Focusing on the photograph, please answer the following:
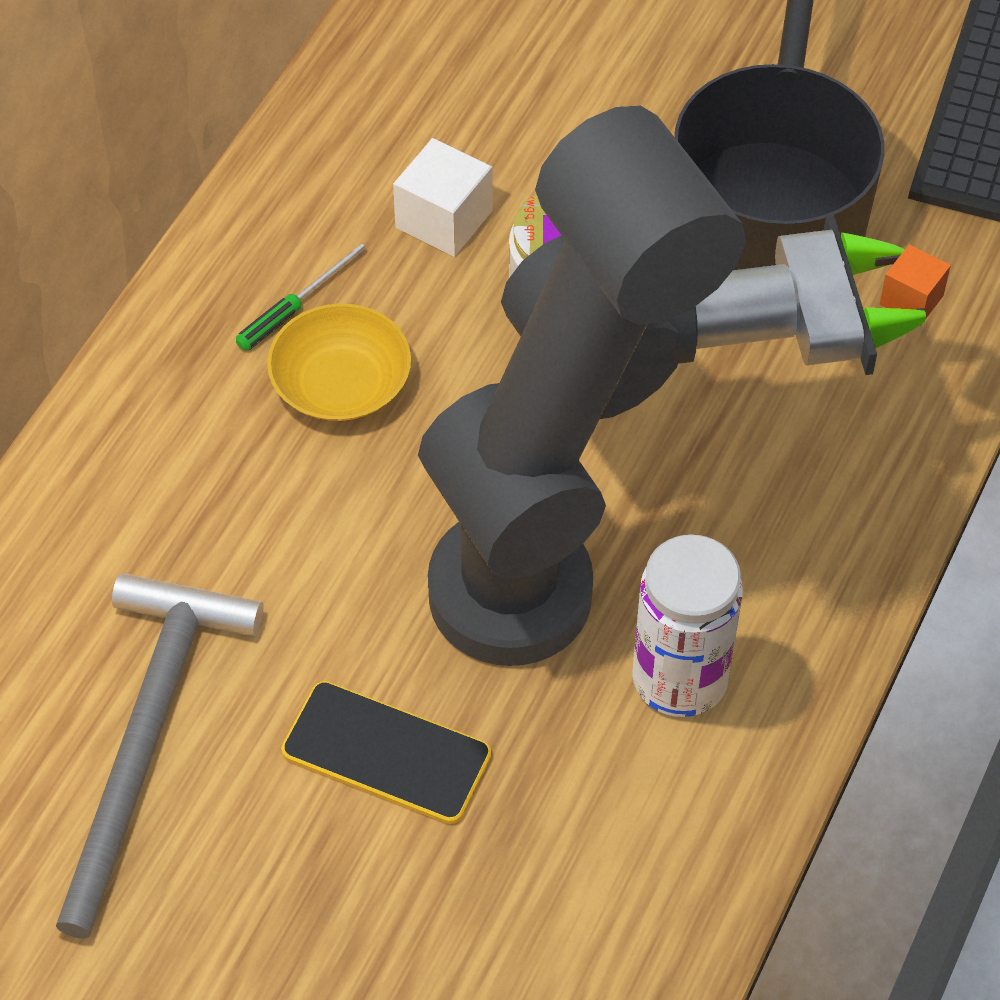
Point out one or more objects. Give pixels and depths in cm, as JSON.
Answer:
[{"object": "cube", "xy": [443, 197], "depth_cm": 200.7}, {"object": "block", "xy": [915, 281], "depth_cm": 179.7}]

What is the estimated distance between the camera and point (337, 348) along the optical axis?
1.99 metres

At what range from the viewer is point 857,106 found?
2023 mm

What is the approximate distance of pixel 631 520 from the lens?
1.91 m

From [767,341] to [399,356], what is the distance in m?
0.30

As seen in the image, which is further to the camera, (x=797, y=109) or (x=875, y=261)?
(x=797, y=109)

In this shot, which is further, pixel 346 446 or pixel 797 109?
pixel 797 109

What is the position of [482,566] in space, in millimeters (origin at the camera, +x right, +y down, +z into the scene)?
(-13, 48, 1774)

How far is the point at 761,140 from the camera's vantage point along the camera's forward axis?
210.9cm

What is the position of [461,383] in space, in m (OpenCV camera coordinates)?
(-0.031, -0.093, 1.978)

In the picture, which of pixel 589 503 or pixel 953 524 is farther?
pixel 953 524

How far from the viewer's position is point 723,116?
2071 millimetres

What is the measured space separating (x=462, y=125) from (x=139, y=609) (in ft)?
1.80

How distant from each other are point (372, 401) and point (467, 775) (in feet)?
1.12

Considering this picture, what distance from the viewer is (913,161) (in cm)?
210.5

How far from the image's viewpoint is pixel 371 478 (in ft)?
6.32

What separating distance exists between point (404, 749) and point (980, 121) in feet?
2.51

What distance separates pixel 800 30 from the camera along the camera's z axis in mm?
2051
